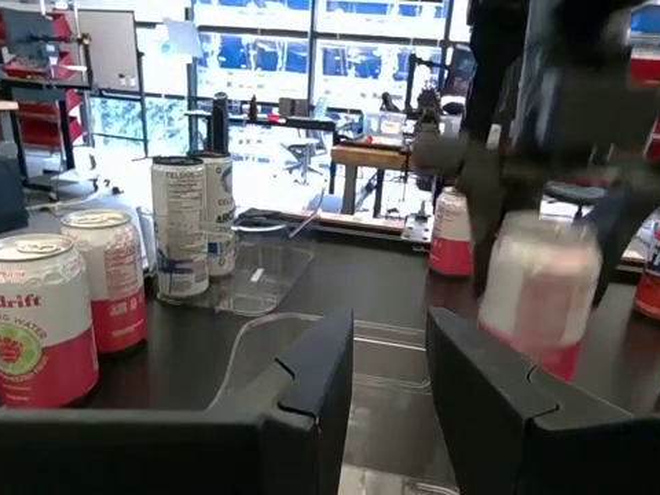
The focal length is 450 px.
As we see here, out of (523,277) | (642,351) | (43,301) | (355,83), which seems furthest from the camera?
(355,83)

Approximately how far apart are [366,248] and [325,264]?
120 mm

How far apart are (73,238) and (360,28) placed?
427.0 centimetres

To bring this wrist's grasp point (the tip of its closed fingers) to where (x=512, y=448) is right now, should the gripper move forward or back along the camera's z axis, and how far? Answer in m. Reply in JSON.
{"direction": "back", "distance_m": 0.049}

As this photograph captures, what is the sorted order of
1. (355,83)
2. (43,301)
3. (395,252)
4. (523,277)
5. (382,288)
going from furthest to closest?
(355,83) → (395,252) → (382,288) → (43,301) → (523,277)

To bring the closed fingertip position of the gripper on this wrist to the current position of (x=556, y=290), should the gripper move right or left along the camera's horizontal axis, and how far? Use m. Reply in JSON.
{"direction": "right", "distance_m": 0.115}

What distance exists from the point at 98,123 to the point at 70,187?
74.6 cm

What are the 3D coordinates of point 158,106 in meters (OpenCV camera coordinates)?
(-1.732, -1.430, 4.595)

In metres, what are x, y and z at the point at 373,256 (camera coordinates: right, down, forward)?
(0.075, 0.015, 0.762)

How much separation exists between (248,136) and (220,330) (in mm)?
4048

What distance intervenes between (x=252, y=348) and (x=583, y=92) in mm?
244

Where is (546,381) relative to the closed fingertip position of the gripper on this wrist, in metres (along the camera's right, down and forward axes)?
(0.018, 0.000, -0.043)

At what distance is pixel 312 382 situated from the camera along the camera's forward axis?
0.219 ft

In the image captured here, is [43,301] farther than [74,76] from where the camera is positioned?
No

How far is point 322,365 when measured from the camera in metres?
0.073

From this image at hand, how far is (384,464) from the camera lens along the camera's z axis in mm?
322

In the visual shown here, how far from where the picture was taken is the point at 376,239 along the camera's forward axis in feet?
2.792

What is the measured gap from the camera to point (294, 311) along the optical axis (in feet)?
1.794

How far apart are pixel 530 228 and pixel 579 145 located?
0.192ft

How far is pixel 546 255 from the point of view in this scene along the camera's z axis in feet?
0.821

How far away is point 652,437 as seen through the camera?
0.035m

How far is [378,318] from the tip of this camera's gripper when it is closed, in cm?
43.4

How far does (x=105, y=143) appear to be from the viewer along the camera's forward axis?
15.815 ft

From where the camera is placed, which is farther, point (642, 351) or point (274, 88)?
point (274, 88)

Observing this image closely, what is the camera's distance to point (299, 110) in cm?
426.9

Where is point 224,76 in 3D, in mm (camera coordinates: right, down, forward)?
(-1038, -1698, 4470)

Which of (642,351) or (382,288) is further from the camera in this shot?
(382,288)
